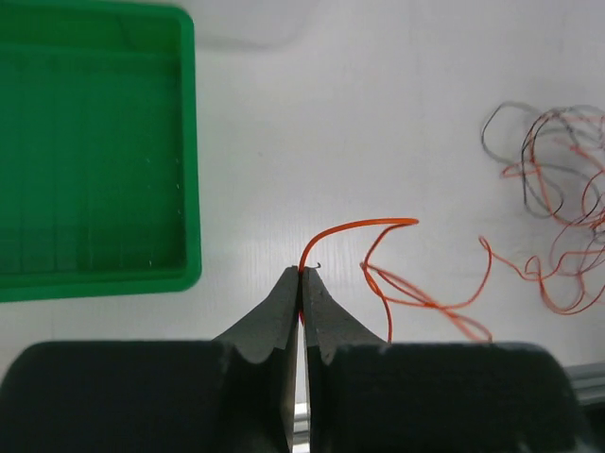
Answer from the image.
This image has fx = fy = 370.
- Depth ordering question: pixel (62, 277) in front of pixel (233, 89) relative to the camera? Answer yes or no.
- Yes
- From where this photo was taken, how far away is pixel (68, 24)? Tell me briefly.
- Roughly 0.316 meters from the viewpoint.
- What is the depth value of pixel (567, 248)? Answer in a sentence.
- I'd estimate 0.463 meters.
- Estimate the distance between the camera and pixel (288, 16). Answer in a sentence.
- The depth is 0.400 meters.
- Depth reading at pixel (95, 103)? Answer in a sentence.
- It's 0.350 meters away.
